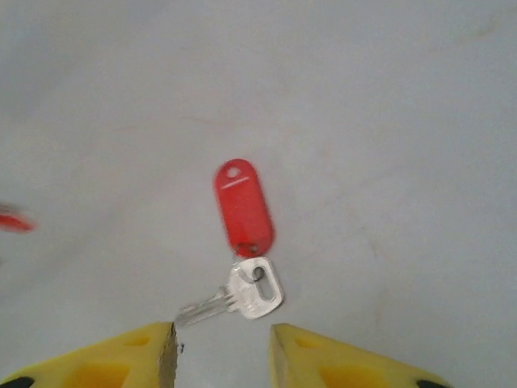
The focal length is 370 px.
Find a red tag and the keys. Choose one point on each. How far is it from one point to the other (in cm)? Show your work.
Red tag: pixel (243, 209), depth ≈ 16.9 cm
Keys: pixel (249, 296), depth ≈ 15.9 cm
Offset across the image ≈ 3.8 cm
Depth offset = 16.9 - 15.9 = 1.0 cm
Distance = sqrt(offset across the image^2 + depth offset^2) = sqrt(3.8^2 + 1.0^2) = 3.9 cm
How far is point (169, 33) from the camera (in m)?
0.217
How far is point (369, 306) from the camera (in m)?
0.139
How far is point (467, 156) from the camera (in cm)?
13.7
